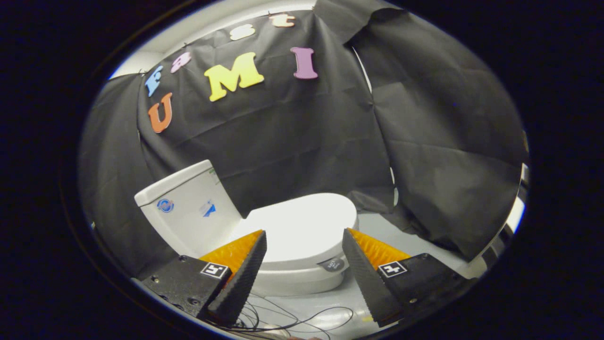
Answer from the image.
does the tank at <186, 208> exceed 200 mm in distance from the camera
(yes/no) yes
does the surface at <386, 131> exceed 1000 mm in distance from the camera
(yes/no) no
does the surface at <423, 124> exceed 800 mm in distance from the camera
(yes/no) no
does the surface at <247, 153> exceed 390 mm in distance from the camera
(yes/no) yes
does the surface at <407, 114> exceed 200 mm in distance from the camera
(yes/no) yes
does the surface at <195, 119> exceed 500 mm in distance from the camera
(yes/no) yes
